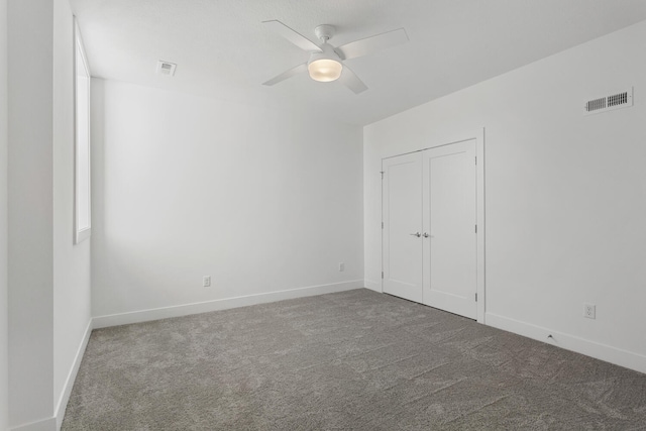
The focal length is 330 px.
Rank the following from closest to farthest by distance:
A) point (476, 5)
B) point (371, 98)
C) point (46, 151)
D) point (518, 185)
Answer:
point (46, 151)
point (476, 5)
point (518, 185)
point (371, 98)

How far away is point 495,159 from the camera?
3564 millimetres

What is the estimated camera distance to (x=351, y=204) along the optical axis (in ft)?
17.5

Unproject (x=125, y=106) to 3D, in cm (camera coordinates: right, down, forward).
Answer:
(-219, -121, 367)

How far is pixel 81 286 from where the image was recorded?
113 inches

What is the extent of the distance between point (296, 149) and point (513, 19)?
3003mm

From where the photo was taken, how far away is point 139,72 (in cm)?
338

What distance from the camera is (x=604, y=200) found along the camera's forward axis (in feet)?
8.98

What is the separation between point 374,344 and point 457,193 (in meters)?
2.05

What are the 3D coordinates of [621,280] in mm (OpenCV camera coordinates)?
(2387, 517, 2643)

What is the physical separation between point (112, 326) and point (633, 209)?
4971 millimetres

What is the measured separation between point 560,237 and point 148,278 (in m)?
4.28

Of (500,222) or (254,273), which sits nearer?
(500,222)

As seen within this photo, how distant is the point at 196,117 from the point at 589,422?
4467 millimetres

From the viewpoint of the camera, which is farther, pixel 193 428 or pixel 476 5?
pixel 476 5

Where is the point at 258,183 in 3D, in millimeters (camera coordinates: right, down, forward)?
(-875, -441, 4508)

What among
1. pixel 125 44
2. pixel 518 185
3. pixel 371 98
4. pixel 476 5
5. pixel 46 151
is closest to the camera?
pixel 46 151

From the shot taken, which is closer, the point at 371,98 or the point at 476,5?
the point at 476,5

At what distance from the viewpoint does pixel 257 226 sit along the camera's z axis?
450cm

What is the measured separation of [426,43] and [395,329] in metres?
2.74

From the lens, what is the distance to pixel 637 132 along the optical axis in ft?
8.40

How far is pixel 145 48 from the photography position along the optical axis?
2908 millimetres

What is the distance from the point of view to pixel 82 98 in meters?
3.21
